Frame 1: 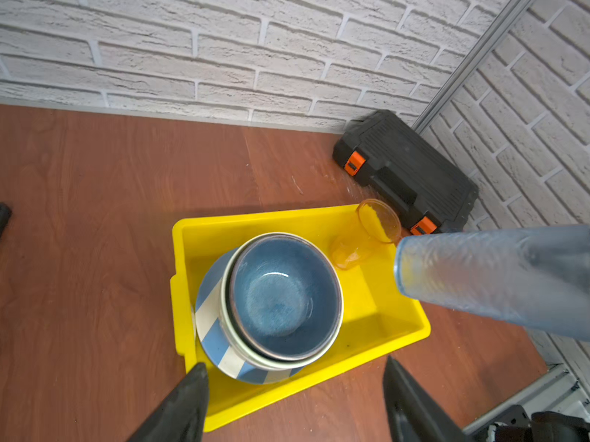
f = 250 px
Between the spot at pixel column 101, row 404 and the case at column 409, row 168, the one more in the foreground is the spot at pixel column 101, row 404.
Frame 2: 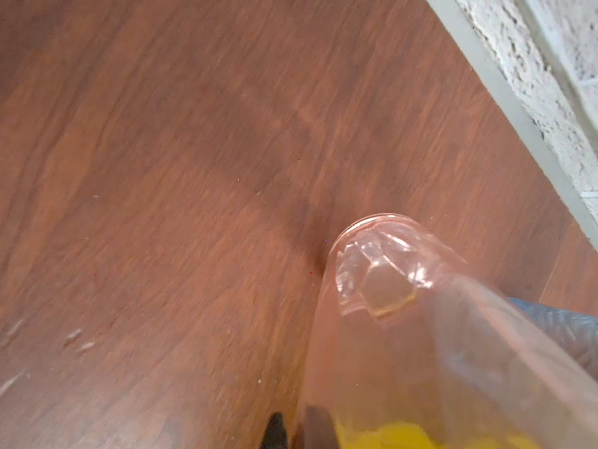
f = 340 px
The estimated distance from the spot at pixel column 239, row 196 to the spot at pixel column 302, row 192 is 3.4 centimeters.
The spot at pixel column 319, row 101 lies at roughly 17.9 centimeters from the camera.
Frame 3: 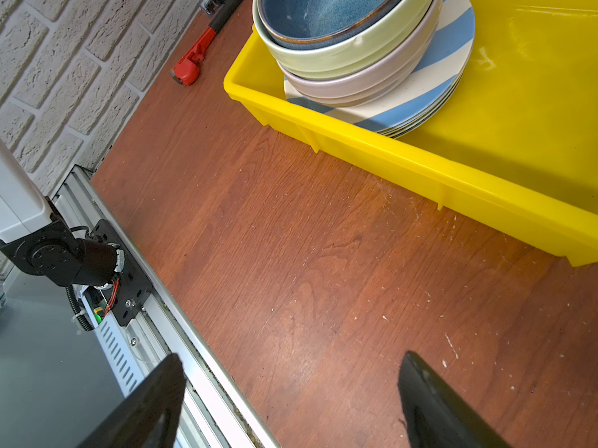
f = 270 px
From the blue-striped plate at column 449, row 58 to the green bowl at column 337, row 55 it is 12.9 centimeters.
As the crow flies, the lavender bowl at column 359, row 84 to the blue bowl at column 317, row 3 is 10.2 centimeters.
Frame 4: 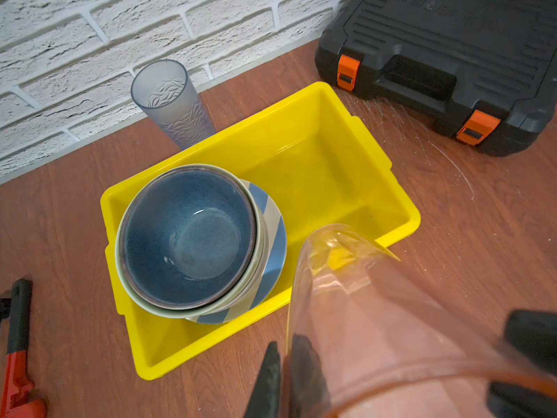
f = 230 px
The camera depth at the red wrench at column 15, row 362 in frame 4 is 36.7 centimeters.
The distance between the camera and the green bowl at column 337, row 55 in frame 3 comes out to 20.2 centimeters.
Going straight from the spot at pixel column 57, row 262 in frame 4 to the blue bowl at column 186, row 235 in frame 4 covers 30.7 centimeters.
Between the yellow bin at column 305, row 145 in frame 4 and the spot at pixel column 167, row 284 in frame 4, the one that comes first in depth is the spot at pixel column 167, row 284 in frame 4.
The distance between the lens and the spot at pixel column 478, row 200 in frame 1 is 74.7 centimeters.
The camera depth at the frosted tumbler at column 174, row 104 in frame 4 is 34.2 centimeters.
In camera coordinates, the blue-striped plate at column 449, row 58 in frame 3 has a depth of 25.7 centimeters.
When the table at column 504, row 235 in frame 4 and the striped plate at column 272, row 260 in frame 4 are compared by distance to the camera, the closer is the striped plate.
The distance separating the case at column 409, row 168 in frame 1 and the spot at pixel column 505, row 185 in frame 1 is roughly 29.4 centimeters.
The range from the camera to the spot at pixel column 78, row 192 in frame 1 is 43.6 centimeters.
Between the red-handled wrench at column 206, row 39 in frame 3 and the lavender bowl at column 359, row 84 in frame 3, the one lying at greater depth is the red-handled wrench.
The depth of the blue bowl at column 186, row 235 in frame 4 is 30.5 centimeters.
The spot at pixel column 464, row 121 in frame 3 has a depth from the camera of 28.3 centimeters.
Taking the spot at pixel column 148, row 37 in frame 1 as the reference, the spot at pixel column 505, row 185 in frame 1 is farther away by 20.1 centimeters.
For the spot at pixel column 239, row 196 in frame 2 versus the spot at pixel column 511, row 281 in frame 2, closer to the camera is the spot at pixel column 239, row 196 in frame 2.
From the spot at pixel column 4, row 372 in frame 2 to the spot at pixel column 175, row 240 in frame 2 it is 7.6 centimeters.
